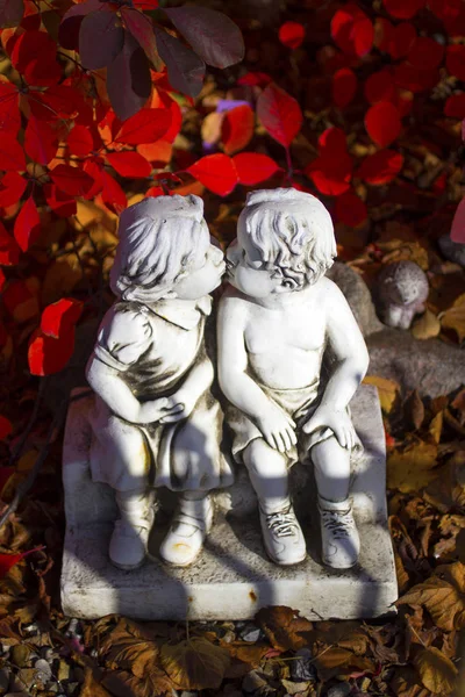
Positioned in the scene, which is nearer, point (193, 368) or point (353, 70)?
point (193, 368)

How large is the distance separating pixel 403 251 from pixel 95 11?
76.1 inches

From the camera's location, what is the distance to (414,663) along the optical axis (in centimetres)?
265

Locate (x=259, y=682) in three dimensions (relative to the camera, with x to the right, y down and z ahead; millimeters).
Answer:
(79, 968, 2635)

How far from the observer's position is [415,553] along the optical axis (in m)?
2.95

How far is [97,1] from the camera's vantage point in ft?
7.73

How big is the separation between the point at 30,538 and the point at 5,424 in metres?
0.40

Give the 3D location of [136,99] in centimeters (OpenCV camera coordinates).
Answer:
(-26, -67, 244)

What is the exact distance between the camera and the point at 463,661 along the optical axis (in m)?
2.67

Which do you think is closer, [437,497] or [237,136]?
[437,497]

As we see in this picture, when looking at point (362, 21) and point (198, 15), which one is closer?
point (198, 15)

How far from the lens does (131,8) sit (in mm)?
2334

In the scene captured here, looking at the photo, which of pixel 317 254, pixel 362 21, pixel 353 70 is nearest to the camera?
pixel 317 254

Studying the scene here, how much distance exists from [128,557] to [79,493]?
0.25 meters

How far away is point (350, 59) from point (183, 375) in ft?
6.34

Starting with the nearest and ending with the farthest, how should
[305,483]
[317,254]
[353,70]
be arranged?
[317,254] → [305,483] → [353,70]

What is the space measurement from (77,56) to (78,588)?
78.7 inches

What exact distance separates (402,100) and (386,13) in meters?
1.08

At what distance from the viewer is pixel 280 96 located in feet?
10.8

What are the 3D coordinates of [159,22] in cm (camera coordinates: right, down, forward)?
(-33, -147, 410)

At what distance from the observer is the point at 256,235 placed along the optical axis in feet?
7.61

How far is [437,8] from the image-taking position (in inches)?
134

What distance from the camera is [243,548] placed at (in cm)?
278
